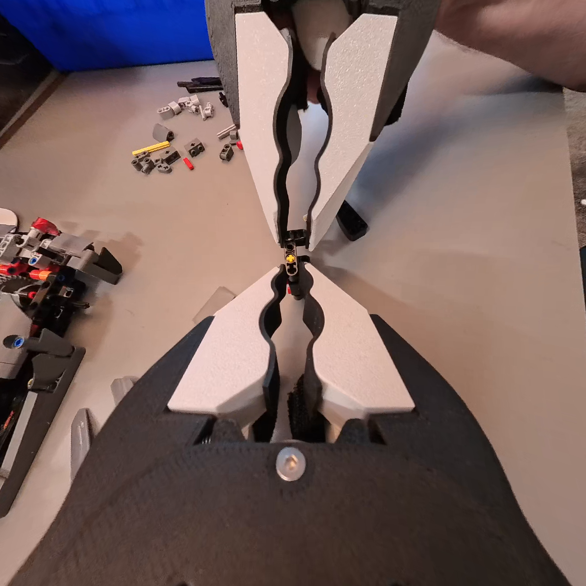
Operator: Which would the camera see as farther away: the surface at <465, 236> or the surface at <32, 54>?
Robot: The surface at <32, 54>.
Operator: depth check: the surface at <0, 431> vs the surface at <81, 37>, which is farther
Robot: The surface at <81, 37>.
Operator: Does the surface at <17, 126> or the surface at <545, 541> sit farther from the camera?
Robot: The surface at <17, 126>.
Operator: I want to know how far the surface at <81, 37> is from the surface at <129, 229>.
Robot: 29.3 centimetres.
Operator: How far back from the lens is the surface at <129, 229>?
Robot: 22.2 centimetres.
